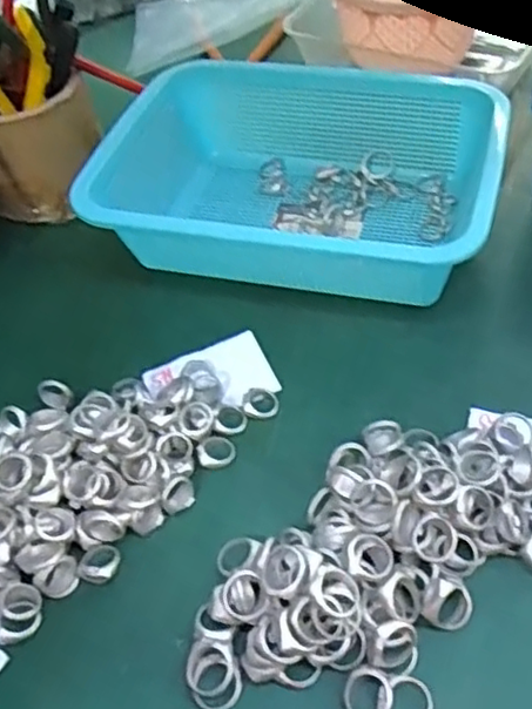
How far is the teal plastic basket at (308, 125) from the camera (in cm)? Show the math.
Edge pixels: (93, 153), (498, 202)
Physical size ≈ 29.3 cm
Size in the image = √((498 - 93)² + (202 - 153)²) = 408 px
Focal length ≈ 710 px
Distance = focal length · physical size / size in the image = 710 · 29.3 / 408 = 51.0 cm
